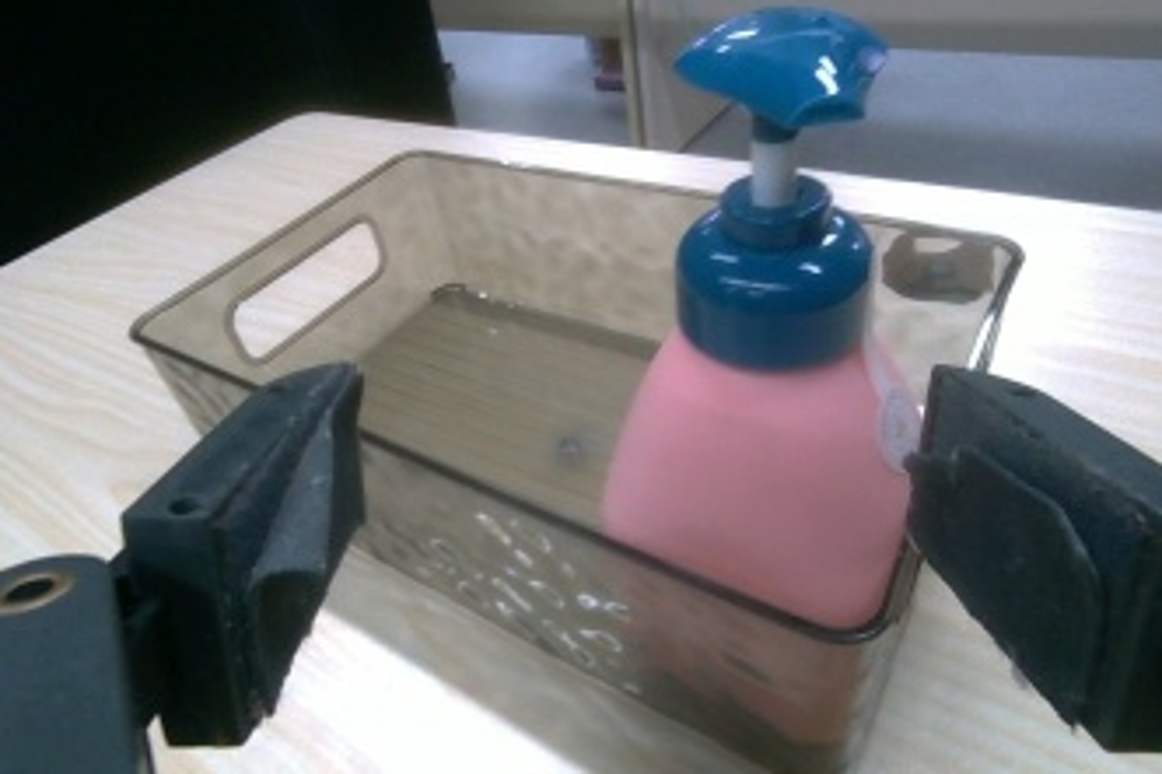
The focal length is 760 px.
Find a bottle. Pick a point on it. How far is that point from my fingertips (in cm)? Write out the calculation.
Where the fingertips would meet: at (625, 398), depth ≈ 11.2 cm
Bottle: at (754, 495), depth ≈ 14.9 cm
Forward = object depth − fingertip depth = 14.9 − 11.2 = 3.7 cm
Right of the fingertips ≈ 2.8 cm
Down from the fingertips ≈ 2.1 cm
Total distance = √(forward² + right² + down²) = √(3.7² + 2.8² + 2.1²) = 5.1 cm
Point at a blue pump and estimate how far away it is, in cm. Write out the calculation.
Pixel: (775, 253)
Opposite edges: (780, 8), (780, 369)
Size in the image = 369 − 8 = 361 px
Real size ≈ 6.2 cm
Distance = focal length × real size ÷ size in the image = 760 × 6.2 ÷ 361 = 13.1 cm
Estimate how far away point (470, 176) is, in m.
0.349
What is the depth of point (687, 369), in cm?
15.4
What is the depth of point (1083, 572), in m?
0.070
